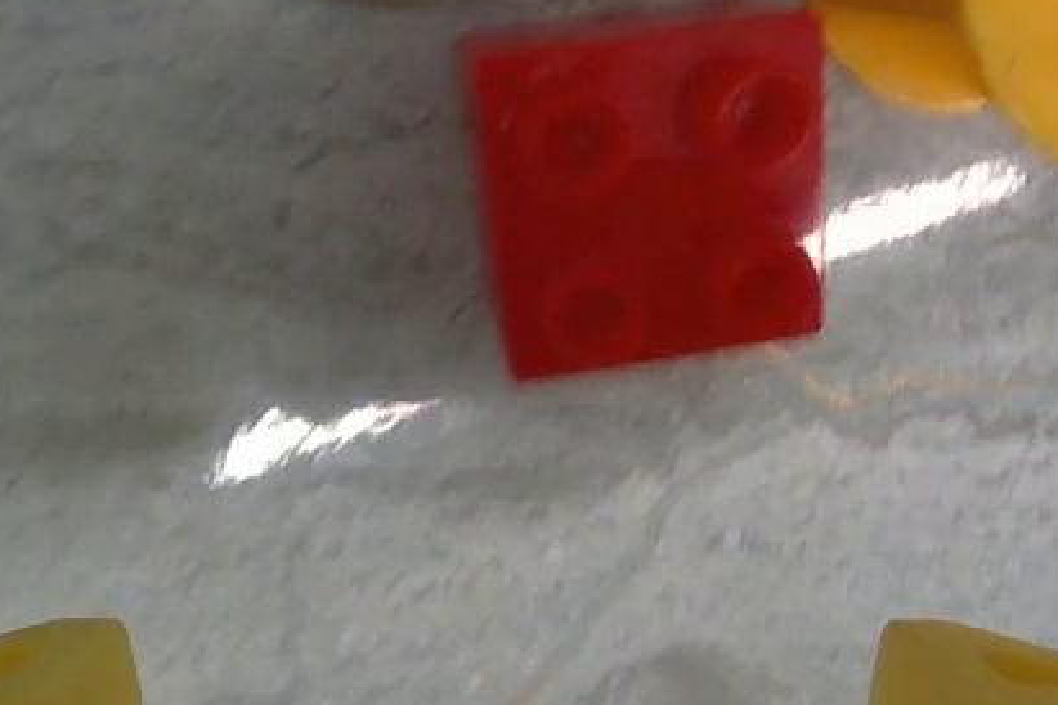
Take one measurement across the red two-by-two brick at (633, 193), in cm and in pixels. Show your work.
Actual size ≈ 3.1 cm
Opposite edges: (482, 210), (822, 172)
Size in the image = √((822 − 482)² + (210 − 172)²) = 342 px
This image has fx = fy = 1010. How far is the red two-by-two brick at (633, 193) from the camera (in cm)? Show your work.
Depth = focal length × actual size / size in the image = 1010 × 3.1 / 342 = 9.2 cm
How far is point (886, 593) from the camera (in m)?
0.136
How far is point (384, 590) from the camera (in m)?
0.126
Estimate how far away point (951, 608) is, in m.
0.138
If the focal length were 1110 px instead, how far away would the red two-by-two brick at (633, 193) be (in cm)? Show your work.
Depth = focal length × actual size / size in the image = 1110 × 3.1 / 342 = 10.1 cm
